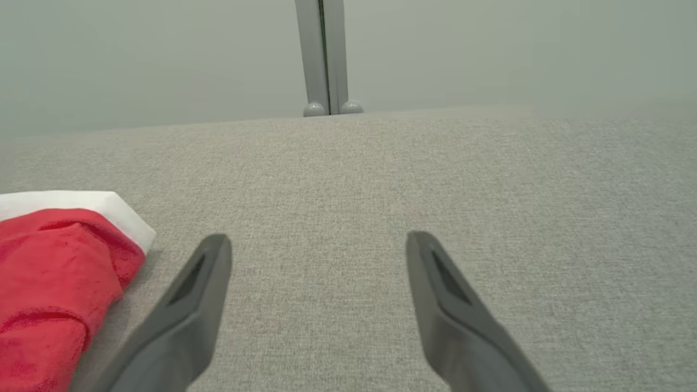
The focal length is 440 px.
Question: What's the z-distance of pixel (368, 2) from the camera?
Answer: Approximately 70.0 centimetres.

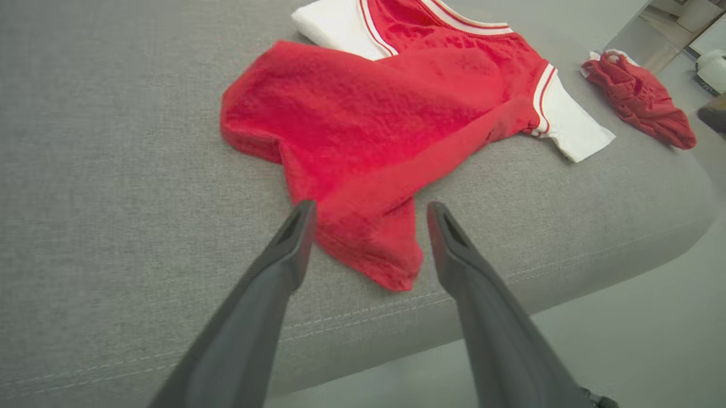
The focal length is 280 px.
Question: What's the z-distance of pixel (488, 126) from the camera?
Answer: Approximately 24.3 centimetres.

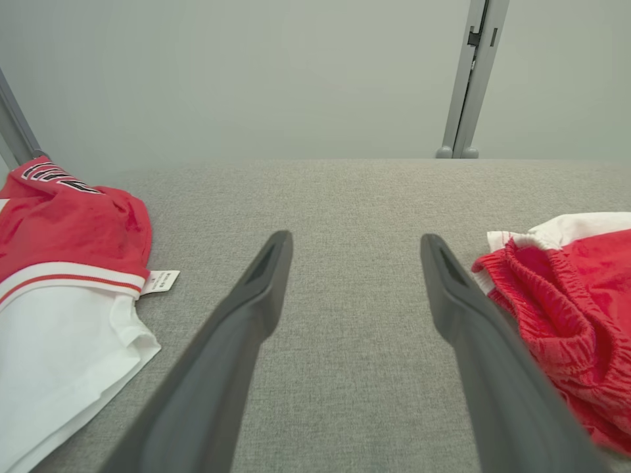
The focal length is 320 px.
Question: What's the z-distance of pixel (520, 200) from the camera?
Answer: Approximately 32.5 centimetres.

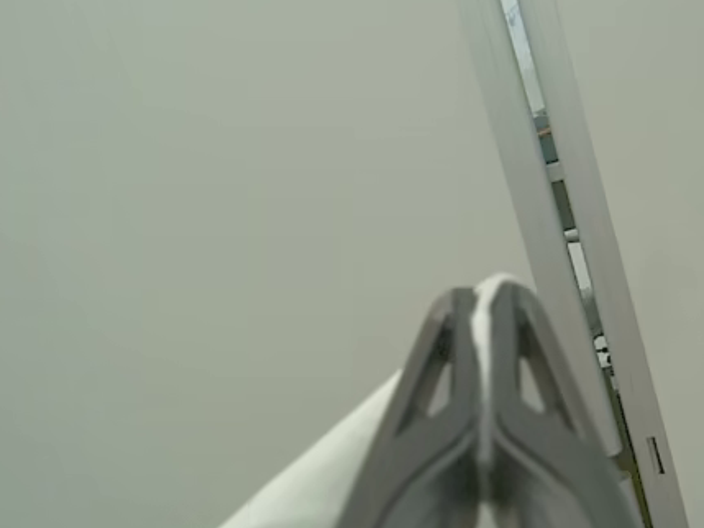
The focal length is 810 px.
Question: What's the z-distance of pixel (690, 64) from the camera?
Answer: Approximately 63.3 centimetres.

